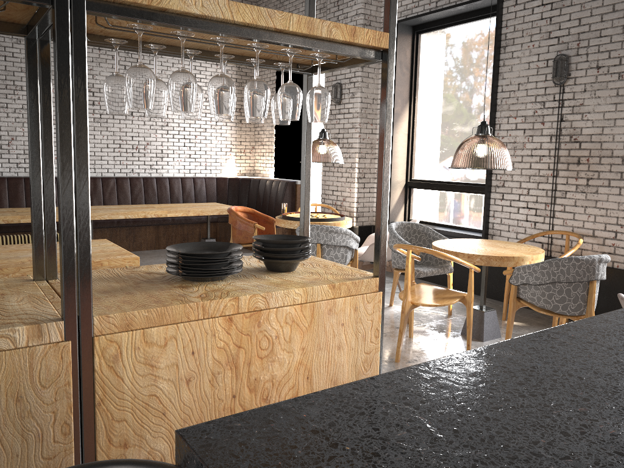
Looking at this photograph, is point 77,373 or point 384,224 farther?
point 384,224

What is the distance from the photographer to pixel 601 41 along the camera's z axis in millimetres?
5014

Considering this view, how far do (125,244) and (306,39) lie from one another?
7.09 metres

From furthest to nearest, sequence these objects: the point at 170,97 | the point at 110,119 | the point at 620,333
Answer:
the point at 110,119 → the point at 170,97 → the point at 620,333

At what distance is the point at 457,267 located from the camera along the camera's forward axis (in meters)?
6.49

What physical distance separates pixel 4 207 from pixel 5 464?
7252 mm

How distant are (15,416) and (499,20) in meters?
5.85

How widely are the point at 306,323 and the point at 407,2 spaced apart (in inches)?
238

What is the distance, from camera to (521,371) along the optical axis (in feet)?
3.88

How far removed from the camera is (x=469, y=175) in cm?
669

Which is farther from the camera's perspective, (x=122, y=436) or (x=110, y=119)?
(x=110, y=119)

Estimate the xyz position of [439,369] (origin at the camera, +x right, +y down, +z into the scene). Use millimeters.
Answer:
(279, 320, 1180)

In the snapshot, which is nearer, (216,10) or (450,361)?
(450,361)

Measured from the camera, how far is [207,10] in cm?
172

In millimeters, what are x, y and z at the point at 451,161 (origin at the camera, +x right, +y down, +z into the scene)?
(1784, -784, 6922)

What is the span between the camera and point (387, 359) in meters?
4.18

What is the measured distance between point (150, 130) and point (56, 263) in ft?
25.4

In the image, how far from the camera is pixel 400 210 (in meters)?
7.48

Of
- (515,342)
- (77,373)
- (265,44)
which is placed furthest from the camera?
(265,44)

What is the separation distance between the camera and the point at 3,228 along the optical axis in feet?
24.3

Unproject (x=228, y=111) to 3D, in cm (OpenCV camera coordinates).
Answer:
(-30, -40, 195)

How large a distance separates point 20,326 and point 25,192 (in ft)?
24.0

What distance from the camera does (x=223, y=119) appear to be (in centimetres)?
226
